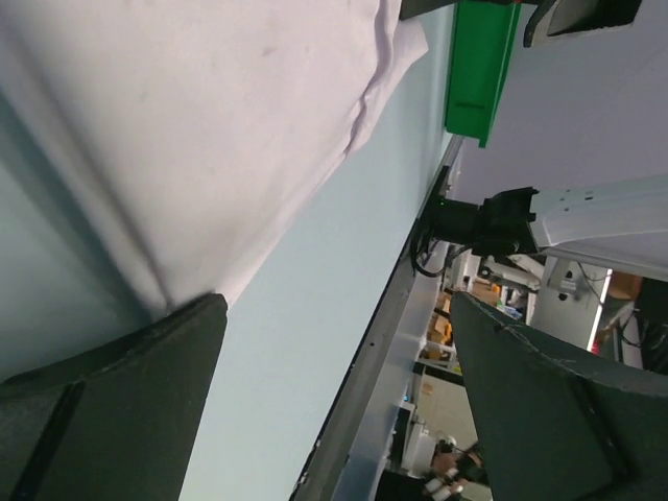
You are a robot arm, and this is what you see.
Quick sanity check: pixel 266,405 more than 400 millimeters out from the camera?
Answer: No
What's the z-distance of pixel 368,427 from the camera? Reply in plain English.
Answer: 533 millimeters from the camera.
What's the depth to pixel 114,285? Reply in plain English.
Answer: Depth: 109 millimeters.
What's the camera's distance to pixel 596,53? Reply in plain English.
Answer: Depth: 662 millimeters.
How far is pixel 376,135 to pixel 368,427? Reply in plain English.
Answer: Approximately 394 millimeters.
